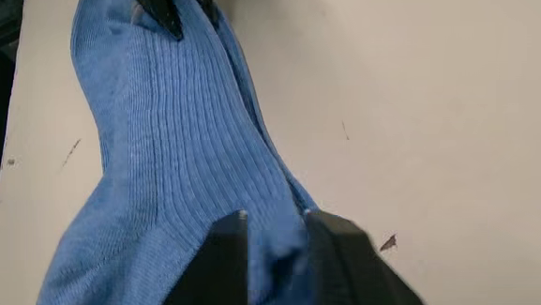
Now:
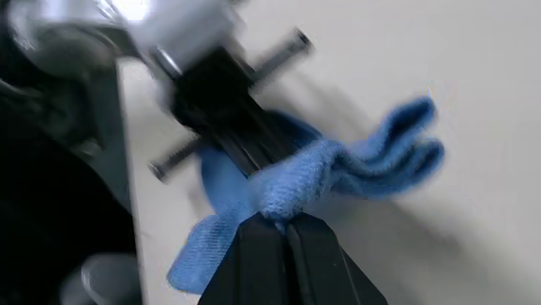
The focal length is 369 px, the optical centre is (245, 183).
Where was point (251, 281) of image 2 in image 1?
on the gripper
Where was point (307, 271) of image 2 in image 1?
on the gripper
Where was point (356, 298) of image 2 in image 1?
on the gripper
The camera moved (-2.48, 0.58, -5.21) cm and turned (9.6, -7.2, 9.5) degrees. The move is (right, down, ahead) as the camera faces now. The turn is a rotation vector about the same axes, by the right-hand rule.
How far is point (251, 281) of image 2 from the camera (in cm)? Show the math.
In image 1: it moves with the camera, so can't triangulate
Depth ≈ 6.6 cm
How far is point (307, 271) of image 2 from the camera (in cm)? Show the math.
In image 1: it moves with the camera, so can't triangulate
Depth ≈ 6.8 cm
